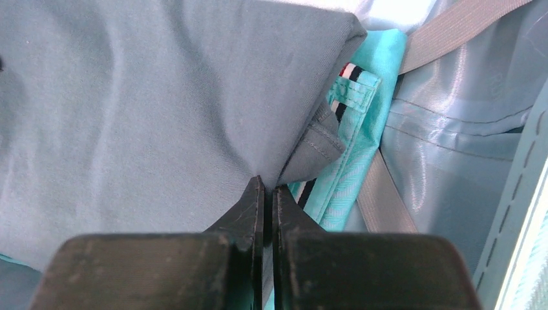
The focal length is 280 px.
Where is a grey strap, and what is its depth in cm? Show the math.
Position in the image: (387, 217)
Endpoints: (359, 208), (397, 191)
Size in the image = √((397 − 359)² + (208 − 191)²) = 42 px
Actual size ≈ 2.3 cm
Depth = focal length × actual size ÷ size in the image = 280 × 2.3 ÷ 42 = 15.3 cm
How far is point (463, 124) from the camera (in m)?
0.141
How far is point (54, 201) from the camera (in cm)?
19.8
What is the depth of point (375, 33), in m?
0.155
